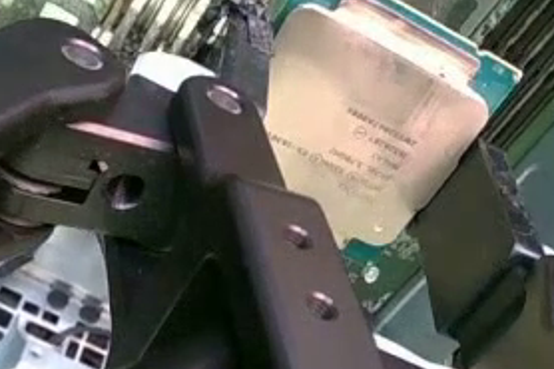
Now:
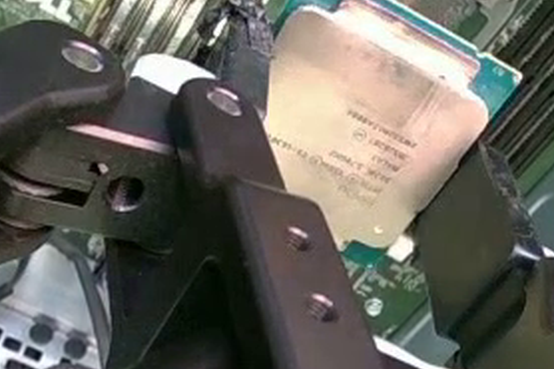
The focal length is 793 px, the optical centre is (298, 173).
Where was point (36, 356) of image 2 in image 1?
[53, 319]
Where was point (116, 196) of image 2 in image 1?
on the gripper
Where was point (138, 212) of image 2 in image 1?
on the gripper
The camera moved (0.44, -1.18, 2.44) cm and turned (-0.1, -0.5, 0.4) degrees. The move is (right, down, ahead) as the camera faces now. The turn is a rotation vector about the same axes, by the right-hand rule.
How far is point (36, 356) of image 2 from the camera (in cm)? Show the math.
In image 1: (53, 319)
Lens distortion: small
Corrected for the turn = (53, 319) rotated by (0.1, 0.5, -0.4) degrees = (62, 319)
Disparity in y = 319 - 356 = -37 px
Pixels from centre = 319 - 173 = 146 px
Depth = (focal length × move down - pixels from centre × move ahead) / disparity = (793 × (-1.18) - 146 × 2.44) / (-37) = (-935.74 - 356.24) / (-37) = -1291.98 / (-37) = 34.9 cm
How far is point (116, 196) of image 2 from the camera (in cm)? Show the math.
In image 1: it moves with the camera, so can't triangulate
Depth ≈ 10.8 cm
